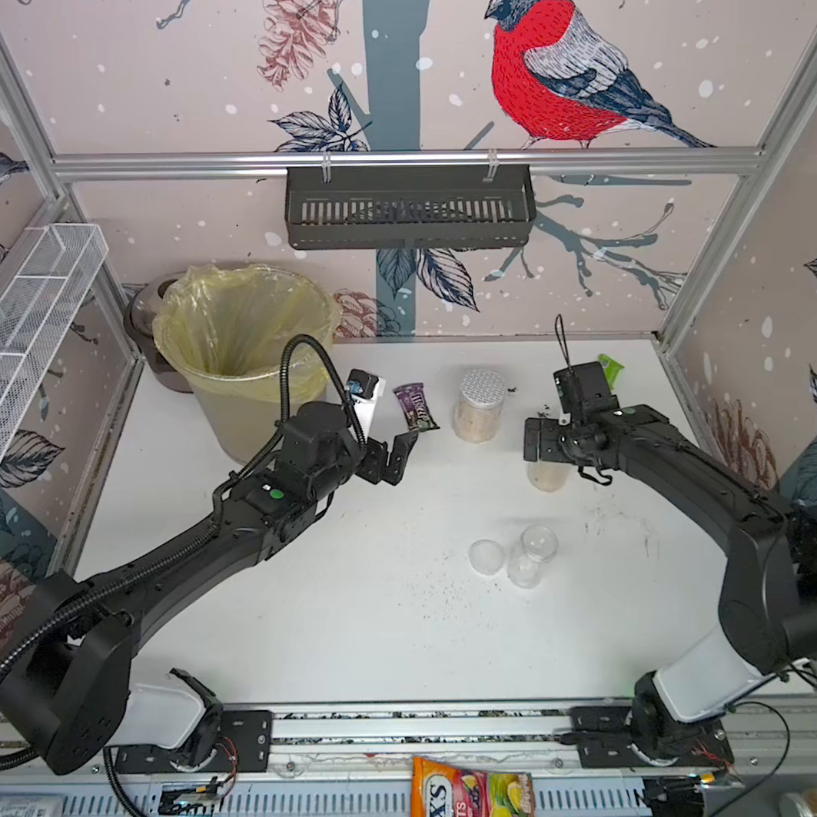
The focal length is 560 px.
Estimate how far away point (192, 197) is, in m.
1.02
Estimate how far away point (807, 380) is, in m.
0.83
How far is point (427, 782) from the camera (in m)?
0.70
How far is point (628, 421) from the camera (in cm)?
65.6
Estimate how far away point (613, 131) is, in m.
0.93
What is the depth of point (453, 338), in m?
1.27
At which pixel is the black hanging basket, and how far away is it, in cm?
(351, 211), 108.4 cm
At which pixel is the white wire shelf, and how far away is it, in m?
(51, 267), 0.921 m
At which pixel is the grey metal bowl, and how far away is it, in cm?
(139, 315), 105.3 cm
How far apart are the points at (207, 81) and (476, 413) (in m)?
0.71
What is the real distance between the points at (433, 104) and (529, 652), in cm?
86.3
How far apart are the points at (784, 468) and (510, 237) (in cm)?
58.1
